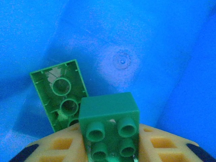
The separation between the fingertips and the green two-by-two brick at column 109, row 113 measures 31 mm.
